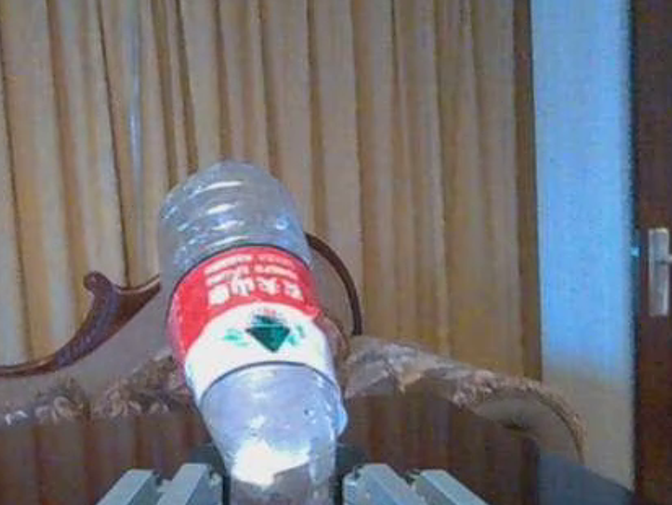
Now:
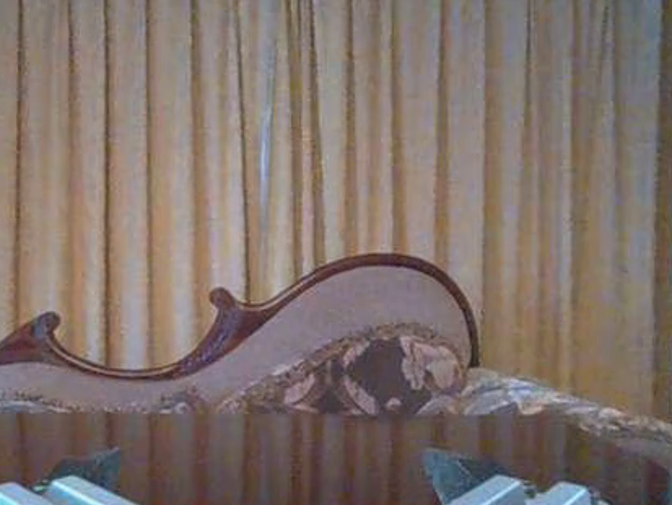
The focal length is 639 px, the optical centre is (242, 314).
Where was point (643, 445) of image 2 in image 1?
[513, 406]
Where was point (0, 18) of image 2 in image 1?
out of view
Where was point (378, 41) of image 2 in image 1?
[245, 7]
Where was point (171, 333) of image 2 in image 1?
[46, 323]
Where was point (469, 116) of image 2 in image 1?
[340, 83]
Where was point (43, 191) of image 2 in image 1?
out of view
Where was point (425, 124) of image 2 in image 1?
[297, 92]
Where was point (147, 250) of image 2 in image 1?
[14, 234]
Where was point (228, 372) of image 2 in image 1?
[109, 360]
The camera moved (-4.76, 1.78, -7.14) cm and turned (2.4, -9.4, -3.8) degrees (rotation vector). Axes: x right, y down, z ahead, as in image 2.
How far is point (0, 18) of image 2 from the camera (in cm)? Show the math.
Match in image 1: out of view, so can't triangulate
Depth by eye ≈ 253.3 cm
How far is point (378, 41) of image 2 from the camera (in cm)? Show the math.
Match in image 1: (245, 7)
Lens distortion: small
With the camera's turn undone = (245, 7) rotated by (-2.4, 9.4, 3.8) degrees = (369, 39)
Parallax in x = 369 - 378 = -9 px, too small to triangulate
Depth by eye ≈ 251.9 cm
